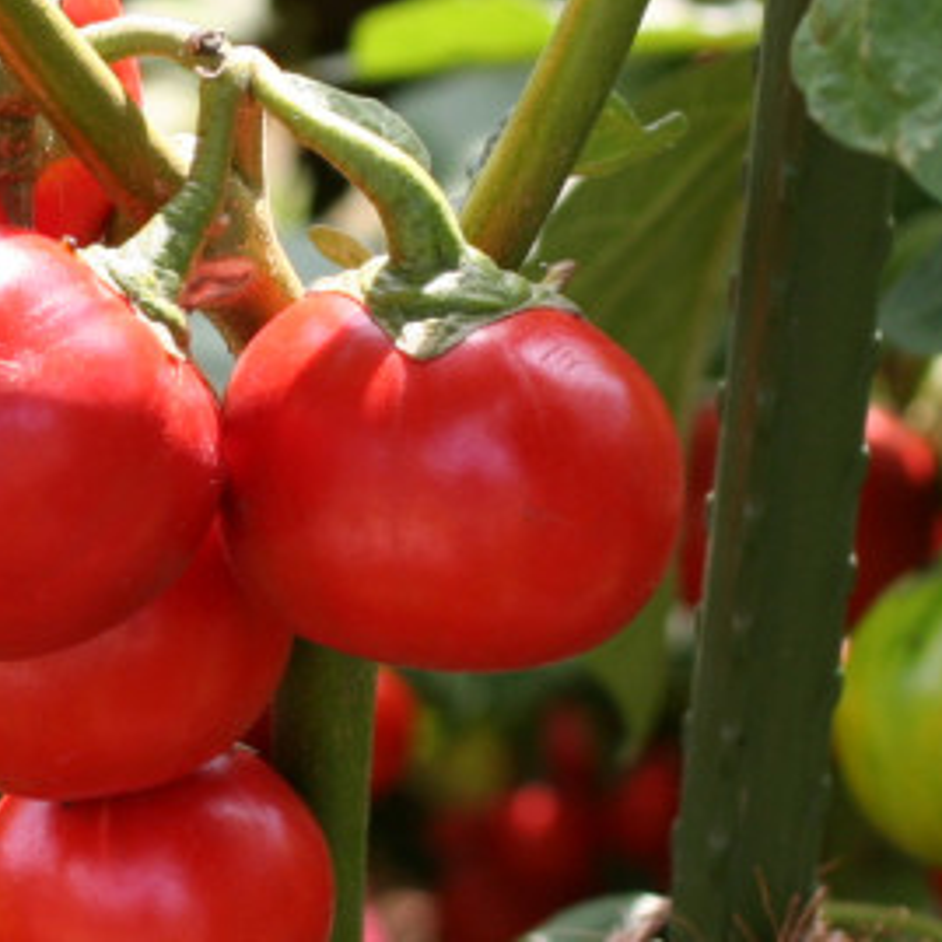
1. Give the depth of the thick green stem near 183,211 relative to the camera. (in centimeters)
I'd estimate 43.2 cm.
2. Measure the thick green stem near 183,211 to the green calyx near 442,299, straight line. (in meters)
That's roughly 0.030 m.
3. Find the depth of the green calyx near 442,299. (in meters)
Maybe 0.432 m.
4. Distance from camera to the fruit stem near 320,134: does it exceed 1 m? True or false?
False.
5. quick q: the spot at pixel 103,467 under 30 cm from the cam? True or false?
False.
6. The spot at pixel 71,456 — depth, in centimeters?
41.5 cm from the camera.
